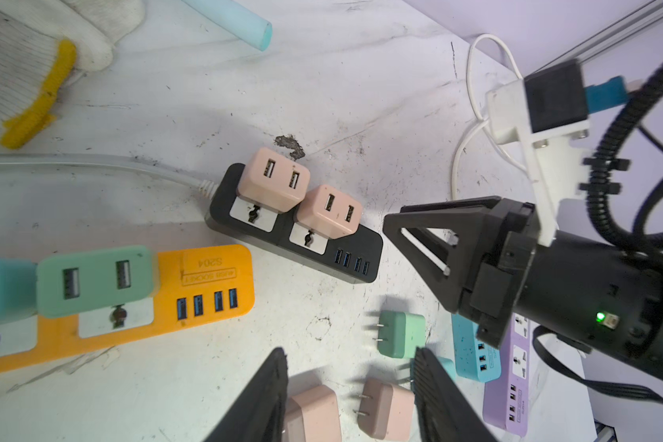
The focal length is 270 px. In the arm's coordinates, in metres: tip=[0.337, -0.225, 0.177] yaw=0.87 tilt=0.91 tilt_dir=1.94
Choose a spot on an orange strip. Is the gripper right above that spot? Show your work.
Orange strip: pixel (211, 273)
Going straight down, the gripper lands at: (251, 329)
Gap right in the picture ≈ -0.038 m
Gap up in the picture ≈ 0.039 m
Picture right, in the arm's axes = (cos(yaw), sin(yaw)) = (cos(0.87), sin(0.87)) = (0.645, 0.764)
Picture up, in the arm's axes = (-sin(yaw), cos(yaw)) = (-0.764, 0.645)
Move = gap right × picture right + gap up × picture up = -0.038 × (0.645, 0.764) + 0.039 × (-0.764, 0.645) = (-0.054, -0.004) m
Goal = tip + move = (0.337, -0.225) + (-0.054, -0.004) = (0.283, -0.229) m
Length of the move = √((-0.054)² + (-0.004)²) = 0.054 m
Lined up (within 0.02 m)? 0.054 ≥ 0.02, so no
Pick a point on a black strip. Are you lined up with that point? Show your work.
Black strip: pixel (367, 247)
Going straight down, the gripper lands at: (251, 329)
Gap right in the picture ≈ 0.096 m
Gap up in the picture ≈ 0.068 m
Picture right, in the arm's axes = (cos(yaw), sin(yaw)) = (cos(0.87), sin(0.87)) = (0.645, 0.764)
Picture up, in the arm's axes = (-sin(yaw), cos(yaw)) = (-0.764, 0.645)
Move = gap right × picture right + gap up × picture up = 0.096 × (0.645, 0.764) + 0.068 × (-0.764, 0.645) = (0.010, 0.117) m
Goal = tip + move = (0.337, -0.225) + (0.010, 0.117) = (0.347, -0.108) m
Length of the move = √(0.010² + 0.117²) = 0.117 m
Lined up (within 0.02 m)? 0.117 ≥ 0.02, so no
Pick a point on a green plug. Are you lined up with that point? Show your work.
Green plug: pixel (94, 279)
Going straight down, the gripper lands at: (251, 329)
Gap right in the picture ≈ -0.090 m
Gap up in the picture ≈ 0.030 m
Picture right, in the arm's axes = (cos(yaw), sin(yaw)) = (cos(0.87), sin(0.87)) = (0.645, 0.764)
Picture up, in the arm's axes = (-sin(yaw), cos(yaw)) = (-0.764, 0.645)
Move = gap right × picture right + gap up × picture up = -0.090 × (0.645, 0.764) + 0.030 × (-0.764, 0.645) = (-0.081, -0.049) m
Goal = tip + move = (0.337, -0.225) + (-0.081, -0.049) = (0.256, -0.274) m
Length of the move = √((-0.081)² + (-0.049)²) = 0.095 m
Lined up (within 0.02 m)? 0.095 ≥ 0.02, so no
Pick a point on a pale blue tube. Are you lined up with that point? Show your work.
Pale blue tube: pixel (223, 10)
Going straight down, the gripper lands at: (251, 329)
Gap right in the picture ≈ -0.059 m
Gap up in the picture ≈ 0.255 m
Picture right, in the arm's axes = (cos(yaw), sin(yaw)) = (cos(0.87), sin(0.87)) = (0.645, 0.764)
Picture up, in the arm's axes = (-sin(yaw), cos(yaw)) = (-0.764, 0.645)
Move = gap right × picture right + gap up × picture up = -0.059 × (0.645, 0.764) + 0.255 × (-0.764, 0.645) = (-0.233, 0.119) m
Goal = tip + move = (0.337, -0.225) + (-0.233, 0.119) = (0.104, -0.106) m
Length of the move = √((-0.233)² + 0.119²) = 0.262 m
Lined up (within 0.02 m)? 0.262 ≥ 0.02, so no
